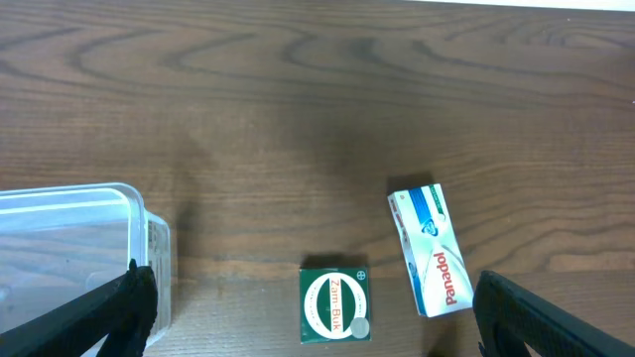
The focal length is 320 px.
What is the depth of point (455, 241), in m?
0.309
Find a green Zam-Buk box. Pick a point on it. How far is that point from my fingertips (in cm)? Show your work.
Where the fingertips would meet: at (313, 295), depth ≈ 9.5 cm
Green Zam-Buk box: at (333, 288), depth ≈ 29.0 cm
Ahead = object depth − fingertip depth = 29.0 − 9.5 = 19.5 cm
Right of the fingertips ≈ 1.8 cm
Down from the fingertips ≈ 6.5 cm
Total distance = √(ahead² + right² + down²) = √(19.5² + 1.8² + 6.5²) = 20.6 cm
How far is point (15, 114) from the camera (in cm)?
33.2
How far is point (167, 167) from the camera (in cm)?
33.2
